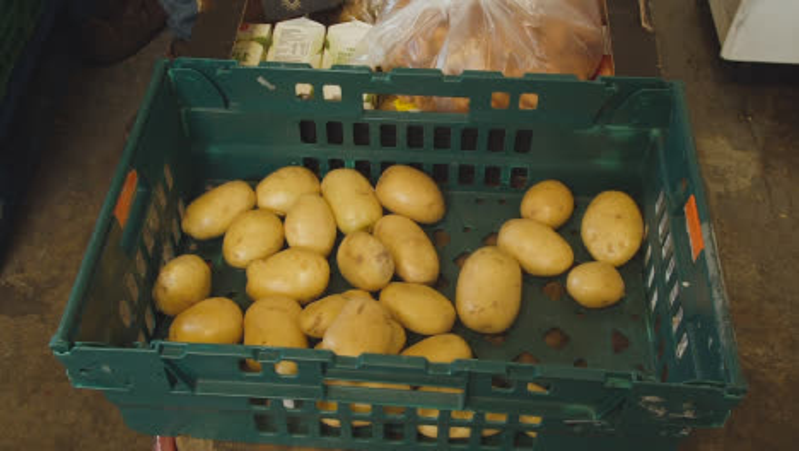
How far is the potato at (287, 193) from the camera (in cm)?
118.4
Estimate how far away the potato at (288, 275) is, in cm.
107.5
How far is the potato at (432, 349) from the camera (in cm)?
98.4
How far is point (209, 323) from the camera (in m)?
1.017
